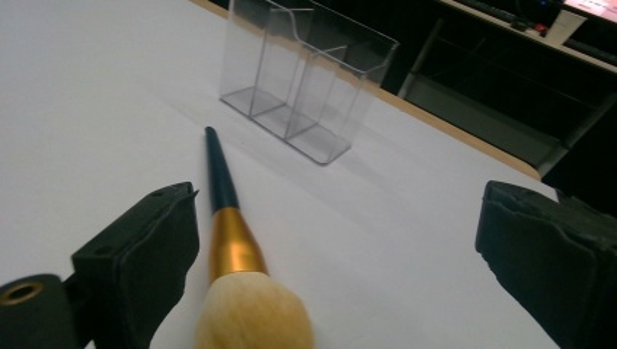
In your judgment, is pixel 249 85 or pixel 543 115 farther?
pixel 543 115

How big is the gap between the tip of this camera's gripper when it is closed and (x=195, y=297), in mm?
93

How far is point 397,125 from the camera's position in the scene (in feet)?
1.240

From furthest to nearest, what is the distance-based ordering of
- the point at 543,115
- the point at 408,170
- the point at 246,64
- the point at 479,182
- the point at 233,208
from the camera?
the point at 543,115
the point at 479,182
the point at 408,170
the point at 246,64
the point at 233,208

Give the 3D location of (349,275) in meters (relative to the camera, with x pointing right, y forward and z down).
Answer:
(0.025, 0.191, 0.061)

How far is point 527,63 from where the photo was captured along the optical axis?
1.551 m

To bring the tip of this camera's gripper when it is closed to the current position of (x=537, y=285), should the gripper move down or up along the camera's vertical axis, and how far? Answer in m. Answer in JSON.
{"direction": "down", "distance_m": 0.018}

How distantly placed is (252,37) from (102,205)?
163mm

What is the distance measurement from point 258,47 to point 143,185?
136 mm

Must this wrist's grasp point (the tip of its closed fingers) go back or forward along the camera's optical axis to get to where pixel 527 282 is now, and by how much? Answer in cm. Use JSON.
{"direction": "back", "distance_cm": 4.0}

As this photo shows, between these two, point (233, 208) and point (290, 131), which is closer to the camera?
point (233, 208)

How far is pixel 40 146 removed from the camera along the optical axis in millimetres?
196

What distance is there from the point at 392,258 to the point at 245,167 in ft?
0.404

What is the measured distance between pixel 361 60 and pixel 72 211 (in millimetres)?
230

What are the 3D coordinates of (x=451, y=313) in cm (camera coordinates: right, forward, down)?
(8.7, 19.1, 8.5)

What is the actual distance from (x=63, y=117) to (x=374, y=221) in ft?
0.773

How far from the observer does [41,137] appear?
0.662ft

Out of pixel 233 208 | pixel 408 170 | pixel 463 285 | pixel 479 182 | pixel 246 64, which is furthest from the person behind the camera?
pixel 479 182

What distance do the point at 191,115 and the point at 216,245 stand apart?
151 mm

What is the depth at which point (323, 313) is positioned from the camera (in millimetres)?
168

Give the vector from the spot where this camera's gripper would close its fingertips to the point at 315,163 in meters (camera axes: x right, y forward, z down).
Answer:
(-0.003, 0.156, -0.016)

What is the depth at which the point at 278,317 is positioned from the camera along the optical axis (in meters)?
0.121

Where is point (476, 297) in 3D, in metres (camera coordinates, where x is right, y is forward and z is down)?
(0.111, 0.206, 0.081)

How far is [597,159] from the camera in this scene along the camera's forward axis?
1.747m

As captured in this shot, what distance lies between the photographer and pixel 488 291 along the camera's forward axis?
21.3cm

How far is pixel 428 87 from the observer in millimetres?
1642

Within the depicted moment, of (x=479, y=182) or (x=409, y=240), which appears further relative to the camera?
(x=479, y=182)
